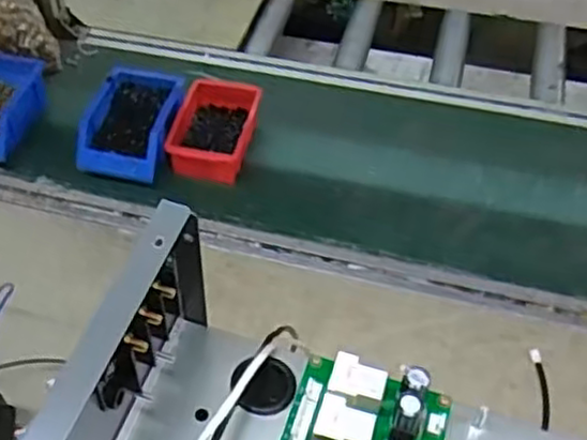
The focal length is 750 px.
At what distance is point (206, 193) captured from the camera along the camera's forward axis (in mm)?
942

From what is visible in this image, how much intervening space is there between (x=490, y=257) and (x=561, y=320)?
0.345ft

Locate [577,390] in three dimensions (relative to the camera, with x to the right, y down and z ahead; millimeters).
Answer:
(284, 170, 785)

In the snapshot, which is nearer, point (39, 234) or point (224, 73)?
point (39, 234)

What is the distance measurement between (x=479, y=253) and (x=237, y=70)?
1.453 ft

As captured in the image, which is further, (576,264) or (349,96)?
(349,96)

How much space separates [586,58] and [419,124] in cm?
102.7

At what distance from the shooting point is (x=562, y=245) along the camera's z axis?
907 millimetres

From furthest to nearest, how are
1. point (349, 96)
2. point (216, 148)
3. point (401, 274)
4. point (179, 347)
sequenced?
point (349, 96), point (216, 148), point (401, 274), point (179, 347)

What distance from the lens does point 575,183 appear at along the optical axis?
0.967m

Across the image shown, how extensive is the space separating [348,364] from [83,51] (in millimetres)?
828

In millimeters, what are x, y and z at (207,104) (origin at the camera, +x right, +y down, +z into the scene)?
(-117, -156, 1004)

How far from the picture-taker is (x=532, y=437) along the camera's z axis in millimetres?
493

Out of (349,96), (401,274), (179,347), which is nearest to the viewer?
(179,347)

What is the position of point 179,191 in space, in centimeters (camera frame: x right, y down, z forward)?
(-14.6, -3.7, 94.7)

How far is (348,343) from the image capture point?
806mm

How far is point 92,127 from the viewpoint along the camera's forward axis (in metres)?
0.951

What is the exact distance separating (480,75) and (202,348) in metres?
1.093

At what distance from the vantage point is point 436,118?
1.044m

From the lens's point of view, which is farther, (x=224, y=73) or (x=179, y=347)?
(x=224, y=73)

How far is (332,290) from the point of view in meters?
0.853

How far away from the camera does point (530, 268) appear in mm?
891

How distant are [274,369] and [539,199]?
1.829 feet
